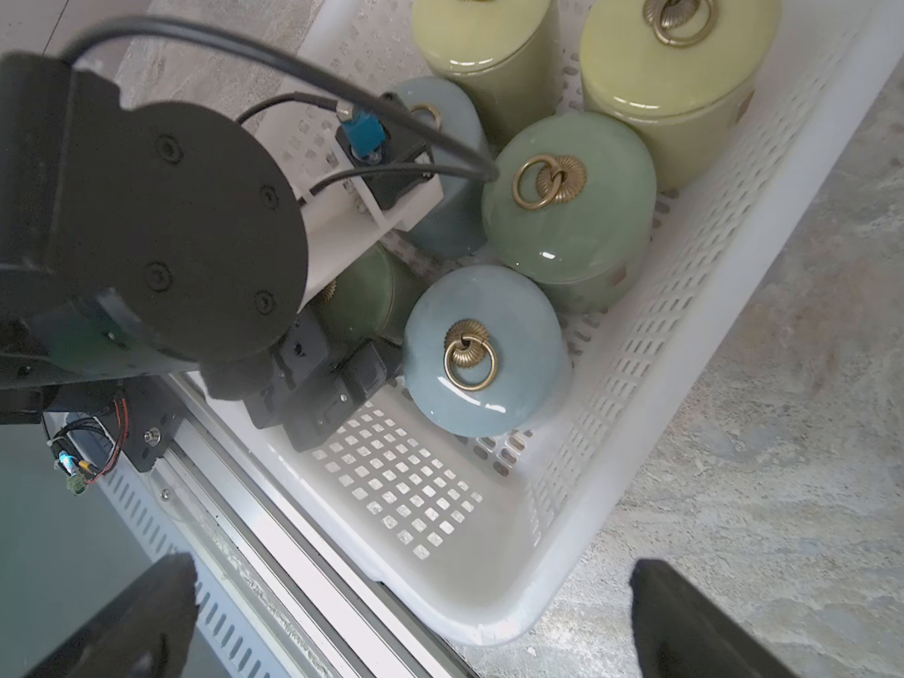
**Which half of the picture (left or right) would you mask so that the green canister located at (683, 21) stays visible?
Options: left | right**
left

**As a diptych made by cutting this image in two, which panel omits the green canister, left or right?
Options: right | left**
left

